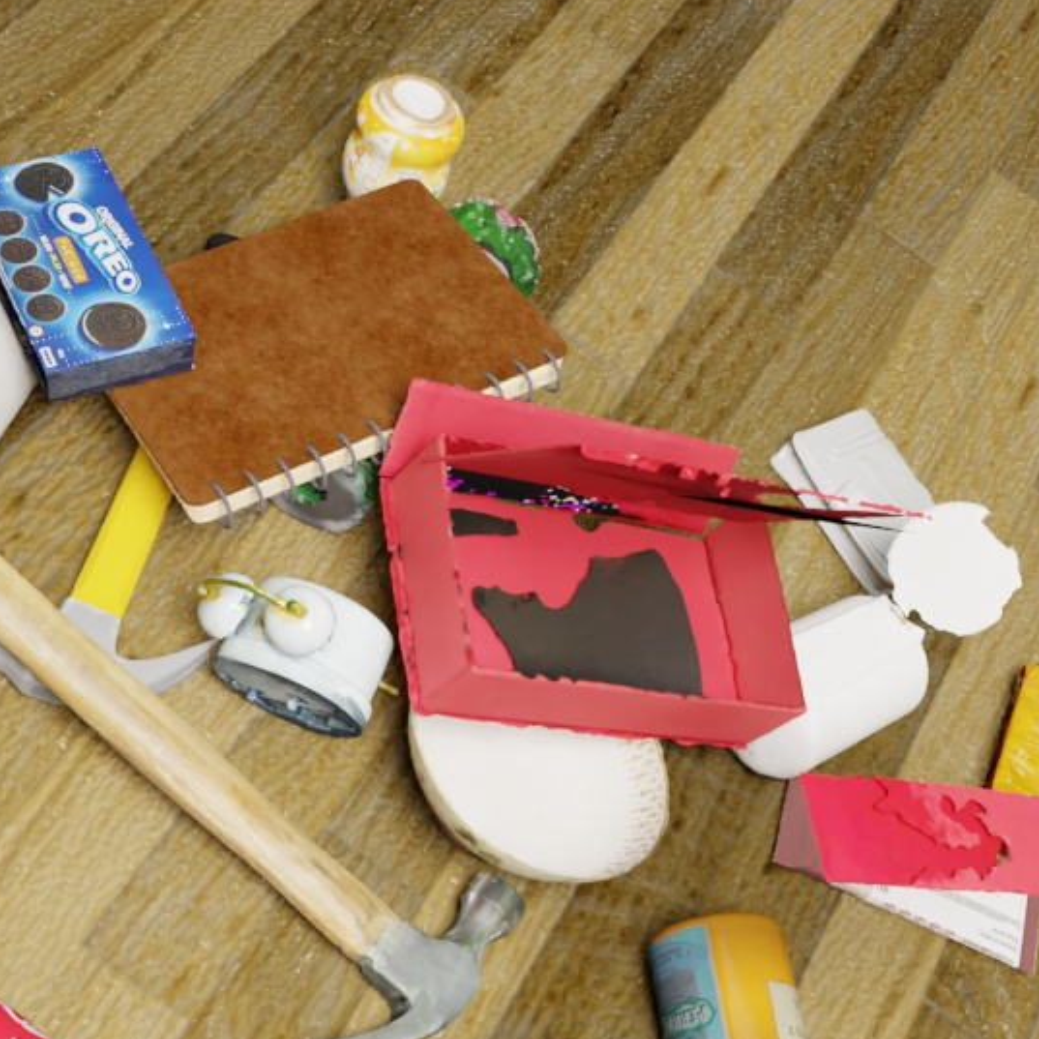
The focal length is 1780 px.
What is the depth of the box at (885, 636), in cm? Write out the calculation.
Edge pixels: (743, 765), (999, 539)
Physical size parallel to the image plane ≈ 18.3 cm
Apparent size = sqrt((999 - 743)^2 + (765 - 539)^2) = 341 px
Depth = focal length * physical size / apparent size = 1780 * 18.3 / 341 = 95.5 cm
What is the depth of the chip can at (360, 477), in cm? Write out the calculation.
Edge pixels: (513, 214), (324, 531)
Physical size parallel to the image plane ≈ 20.8 cm
Apparent size = sqrt((513 - 324)^2 + (531 - 214)^2) = 369 px
Depth = focal length * physical size / apparent size = 1780 * 20.8 / 369 = 100.3 cm
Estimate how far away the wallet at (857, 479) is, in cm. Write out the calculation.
Edge pixels: (783, 445), (889, 588)
Physical size parallel to the image plane ≈ 10.8 cm
Apparent size = sqrt((889 - 783)^2 + (588 - 445)^2) = 178 px
Depth = focal length * physical size / apparent size = 1780 * 10.8 / 178 = 108.0 cm
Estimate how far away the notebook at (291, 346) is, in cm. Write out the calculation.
Edge pixels: (120, 416), (501, 271)
Physical size parallel to the image plane ≈ 21.4 cm
Apparent size = sqrt((501 - 120)^2 + (416 - 271)^2) = 408 px
Depth = focal length * physical size / apparent size = 1780 * 21.4 / 408 = 93.4 cm
